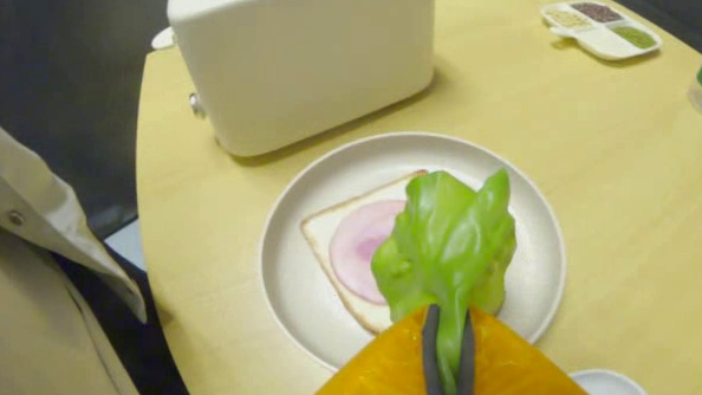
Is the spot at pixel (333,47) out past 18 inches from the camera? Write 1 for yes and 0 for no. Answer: 0
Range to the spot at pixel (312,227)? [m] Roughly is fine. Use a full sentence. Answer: From the viewpoint of this photo, the spot at pixel (312,227) is 0.26 meters away.
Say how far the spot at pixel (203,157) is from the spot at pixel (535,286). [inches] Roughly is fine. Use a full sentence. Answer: The distance of the spot at pixel (203,157) from the spot at pixel (535,286) is about 12 inches.
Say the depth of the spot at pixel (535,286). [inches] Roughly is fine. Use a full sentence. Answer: The distance from the camera to the spot at pixel (535,286) is 9 inches.
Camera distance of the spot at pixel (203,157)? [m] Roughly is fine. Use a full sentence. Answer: From the lens, the spot at pixel (203,157) is about 0.36 meters away.
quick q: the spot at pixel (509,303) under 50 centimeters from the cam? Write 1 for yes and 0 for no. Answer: 1
